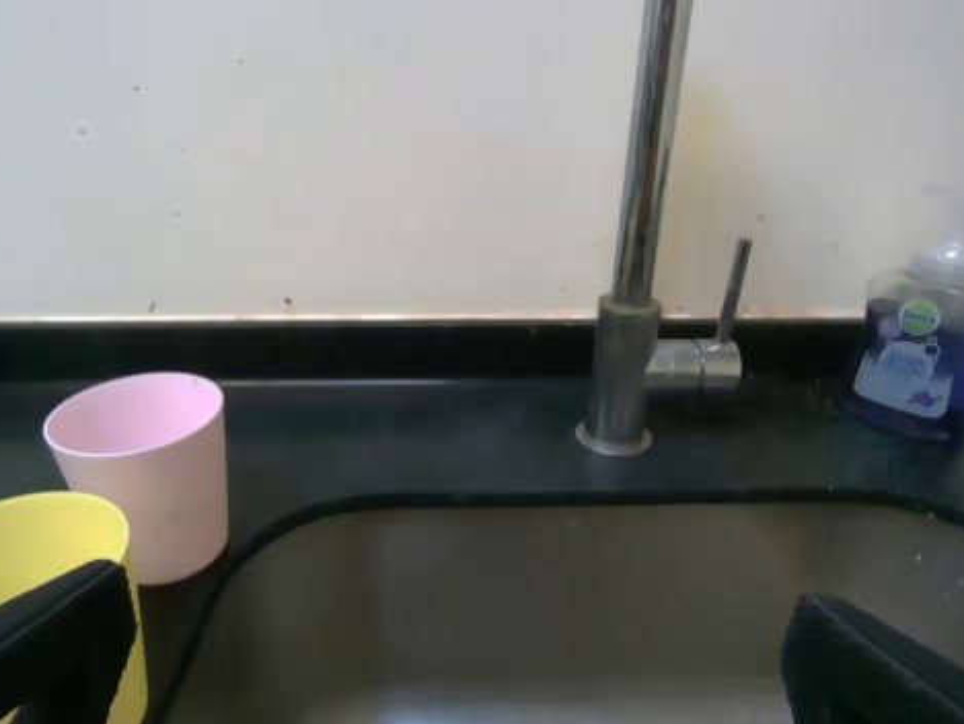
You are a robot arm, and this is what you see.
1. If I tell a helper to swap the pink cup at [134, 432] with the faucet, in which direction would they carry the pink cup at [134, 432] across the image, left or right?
right
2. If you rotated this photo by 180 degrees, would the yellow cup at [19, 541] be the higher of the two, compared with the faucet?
yes
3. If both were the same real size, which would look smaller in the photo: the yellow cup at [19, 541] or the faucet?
the faucet
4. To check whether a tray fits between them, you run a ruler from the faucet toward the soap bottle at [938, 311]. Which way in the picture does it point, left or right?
right
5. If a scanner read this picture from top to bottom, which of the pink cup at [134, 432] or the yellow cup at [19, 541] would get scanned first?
the pink cup
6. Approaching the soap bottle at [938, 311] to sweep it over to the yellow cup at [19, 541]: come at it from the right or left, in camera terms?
right
